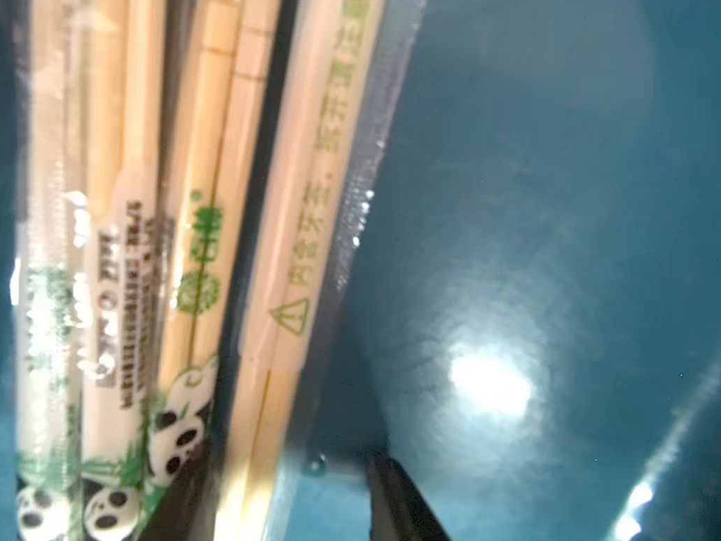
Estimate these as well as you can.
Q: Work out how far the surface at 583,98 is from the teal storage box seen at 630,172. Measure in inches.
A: 0.6 inches
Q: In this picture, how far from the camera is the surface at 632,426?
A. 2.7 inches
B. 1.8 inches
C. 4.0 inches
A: C.
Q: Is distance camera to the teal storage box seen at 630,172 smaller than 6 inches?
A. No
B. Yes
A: B.
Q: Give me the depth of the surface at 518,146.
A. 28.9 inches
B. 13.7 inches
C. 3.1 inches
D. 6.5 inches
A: C.
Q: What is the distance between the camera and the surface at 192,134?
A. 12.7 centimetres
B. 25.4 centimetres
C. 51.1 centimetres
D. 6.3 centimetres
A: D.
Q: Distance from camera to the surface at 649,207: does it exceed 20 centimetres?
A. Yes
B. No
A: B.
